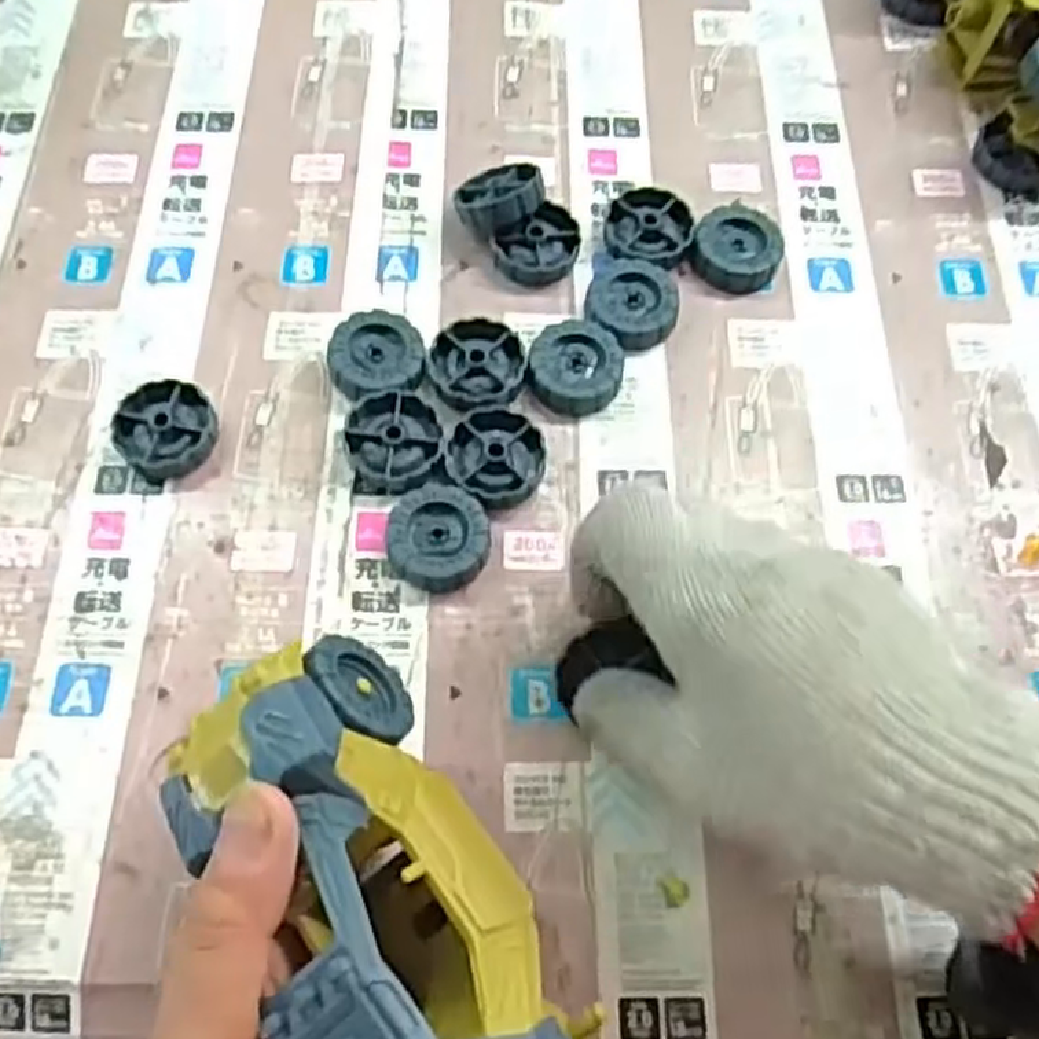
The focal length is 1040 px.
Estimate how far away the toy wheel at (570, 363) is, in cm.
42.4
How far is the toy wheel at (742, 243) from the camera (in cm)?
45.2
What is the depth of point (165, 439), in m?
0.404
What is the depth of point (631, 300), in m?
0.431
